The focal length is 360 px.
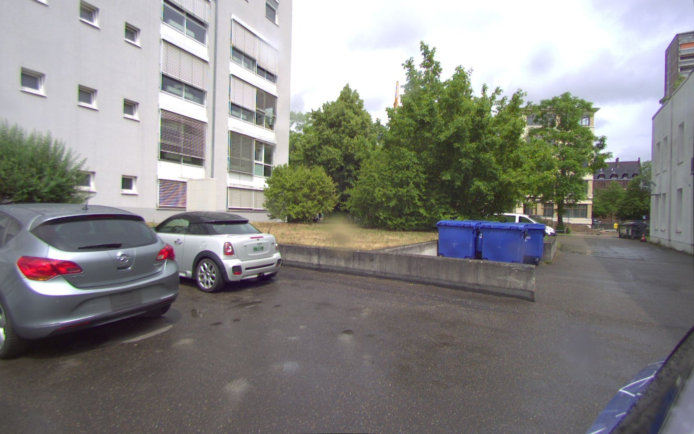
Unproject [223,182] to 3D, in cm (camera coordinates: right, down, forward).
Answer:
(-662, -164, 1992)

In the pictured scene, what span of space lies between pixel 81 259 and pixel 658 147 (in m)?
33.7

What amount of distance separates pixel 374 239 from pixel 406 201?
5070 mm

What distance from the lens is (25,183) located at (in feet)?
25.8

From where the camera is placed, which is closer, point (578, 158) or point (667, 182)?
point (667, 182)

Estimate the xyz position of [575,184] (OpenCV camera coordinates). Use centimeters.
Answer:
(2355, -271, 3619)

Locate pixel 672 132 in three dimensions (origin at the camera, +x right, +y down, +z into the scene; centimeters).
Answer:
(1984, -462, 2158)

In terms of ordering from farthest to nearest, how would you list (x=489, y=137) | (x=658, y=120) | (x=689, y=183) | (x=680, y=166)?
(x=658, y=120) → (x=680, y=166) → (x=689, y=183) → (x=489, y=137)

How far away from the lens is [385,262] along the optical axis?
7360 millimetres

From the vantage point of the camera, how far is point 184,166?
17.7m

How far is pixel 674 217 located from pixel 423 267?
74.4 feet

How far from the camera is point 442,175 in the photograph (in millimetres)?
14868

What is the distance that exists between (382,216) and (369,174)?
2041mm

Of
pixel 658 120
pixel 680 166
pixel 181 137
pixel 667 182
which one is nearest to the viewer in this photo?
pixel 181 137

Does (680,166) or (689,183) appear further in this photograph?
(680,166)

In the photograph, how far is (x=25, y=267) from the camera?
343 cm

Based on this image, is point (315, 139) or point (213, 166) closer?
point (213, 166)

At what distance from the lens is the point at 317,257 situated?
8272mm

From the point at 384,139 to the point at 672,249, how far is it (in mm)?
16652

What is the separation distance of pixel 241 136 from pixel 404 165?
10478 mm

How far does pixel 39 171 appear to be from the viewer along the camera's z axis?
8196 millimetres

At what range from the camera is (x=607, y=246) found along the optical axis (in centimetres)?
2056

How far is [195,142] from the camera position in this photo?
1813 cm
